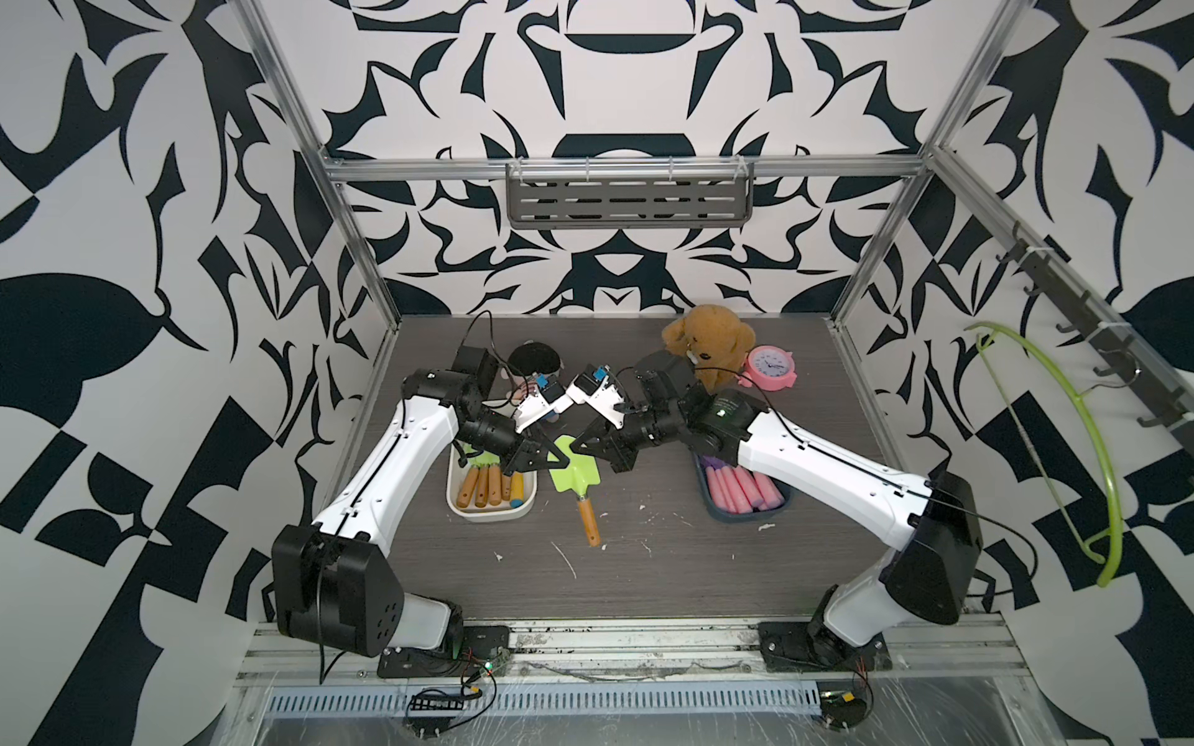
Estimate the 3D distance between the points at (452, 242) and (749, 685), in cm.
103.5
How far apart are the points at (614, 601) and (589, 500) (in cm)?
20.5
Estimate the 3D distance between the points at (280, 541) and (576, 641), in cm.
52.2
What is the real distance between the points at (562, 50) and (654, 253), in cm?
48.0
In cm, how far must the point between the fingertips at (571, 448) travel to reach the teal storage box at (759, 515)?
40.2
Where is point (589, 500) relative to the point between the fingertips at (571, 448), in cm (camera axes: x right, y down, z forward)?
2.7, 8.7, 2.9
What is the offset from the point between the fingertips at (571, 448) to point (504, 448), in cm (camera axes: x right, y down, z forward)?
-9.2, -0.9, -5.3
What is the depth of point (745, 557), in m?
0.854
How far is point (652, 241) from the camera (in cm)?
110.9
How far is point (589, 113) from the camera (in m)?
0.886
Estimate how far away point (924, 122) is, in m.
0.897
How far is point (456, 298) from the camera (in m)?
1.225
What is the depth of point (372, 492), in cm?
45.7
